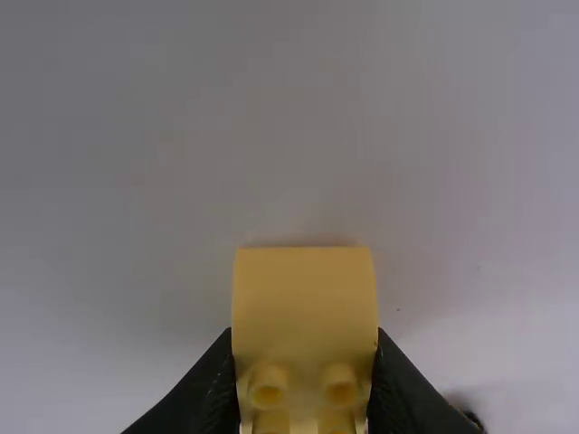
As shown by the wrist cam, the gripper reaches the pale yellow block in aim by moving up.
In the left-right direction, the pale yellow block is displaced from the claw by 1 millimeter to the right.
